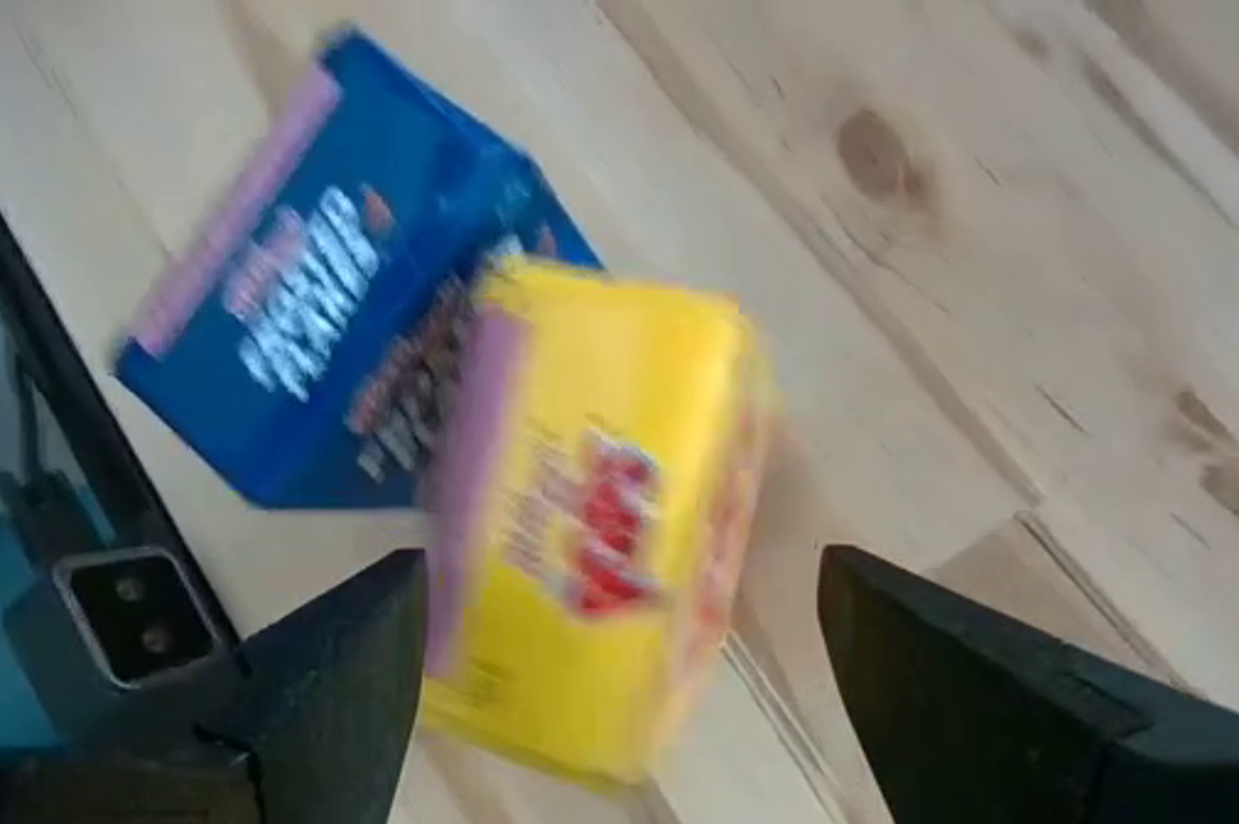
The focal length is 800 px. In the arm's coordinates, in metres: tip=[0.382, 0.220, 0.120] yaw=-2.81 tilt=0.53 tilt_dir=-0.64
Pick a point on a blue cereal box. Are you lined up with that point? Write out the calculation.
Blue cereal box: pixel (288, 359)
Where the gripper would land: (633, 576)
Error right in the picture ≈ -0.054 m
Error up in the picture ≈ 0.032 m
Picture right, in the arm's axes = (cos(yaw), sin(yaw)) = (cos(-2.81), sin(-2.81)) = (-0.946, -0.326)
Picture up, in the arm's axes = (-sin(yaw), cos(yaw)) = (0.326, -0.946)
Move = error right · picture right + error up · picture up = -0.054 · (-0.946, -0.326) + 0.032 · (0.326, -0.946) = (0.062, -0.013) m
Target = tip + move = (0.382, 0.220) + (0.062, -0.013) = (0.444, 0.207) m
Distance to move = √(0.062² + (-0.013)²) = 0.063 m
Lined up (within 0.02 m)? 0.063 ≥ 0.02, so no
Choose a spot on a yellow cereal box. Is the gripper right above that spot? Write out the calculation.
Yellow cereal box: pixel (604, 442)
Where the gripper would land: (633, 576)
Error right in the picture ≈ -0.003 m
Error up in the picture ≈ 0.019 m
Picture right, in the arm's axes = (cos(yaw), sin(yaw)) = (cos(-2.81), sin(-2.81)) = (-0.946, -0.326)
Picture up, in the arm's axes = (-sin(yaw), cos(yaw)) = (0.326, -0.946)
Move = error right · picture right + error up · picture up = -0.003 · (-0.946, -0.326) + 0.019 · (0.326, -0.946) = (0.009, -0.017) m
Target = tip + move = (0.382, 0.220) + (0.009, -0.017) = (0.391, 0.203) m
Distance to move = √(0.009² + (-0.017)²) = 0.019 m
Lined up (within 0.02 m)? 0.019 < 0.02, so yes
